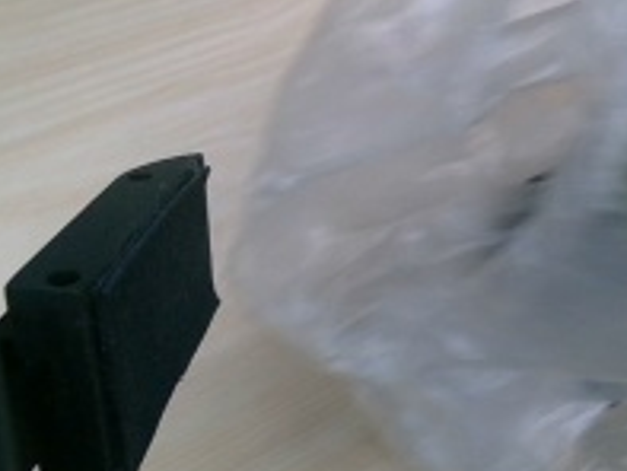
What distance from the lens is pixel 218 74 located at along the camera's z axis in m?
0.286

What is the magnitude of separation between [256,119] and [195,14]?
0.057 meters

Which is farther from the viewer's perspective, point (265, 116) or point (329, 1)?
point (329, 1)

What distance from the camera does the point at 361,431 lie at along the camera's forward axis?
238mm

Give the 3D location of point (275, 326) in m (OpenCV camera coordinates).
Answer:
(-0.012, 0.031, 0.246)

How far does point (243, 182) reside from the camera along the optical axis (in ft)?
0.880

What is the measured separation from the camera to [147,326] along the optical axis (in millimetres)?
85

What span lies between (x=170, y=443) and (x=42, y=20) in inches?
6.93

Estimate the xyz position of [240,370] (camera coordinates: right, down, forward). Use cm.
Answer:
(-2.4, 4.6, 24.3)

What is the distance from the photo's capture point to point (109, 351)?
7.6cm

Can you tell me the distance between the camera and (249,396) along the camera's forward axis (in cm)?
24.0

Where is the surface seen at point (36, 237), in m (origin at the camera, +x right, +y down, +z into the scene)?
(-0.096, 0.000, 0.256)

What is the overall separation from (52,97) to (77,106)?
1.0cm

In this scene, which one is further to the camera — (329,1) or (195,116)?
(329,1)

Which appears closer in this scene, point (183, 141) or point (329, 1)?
point (183, 141)

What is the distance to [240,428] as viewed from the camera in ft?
0.775

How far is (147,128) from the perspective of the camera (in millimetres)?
274

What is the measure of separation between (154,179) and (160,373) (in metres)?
0.026

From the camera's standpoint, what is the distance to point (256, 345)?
0.246 meters
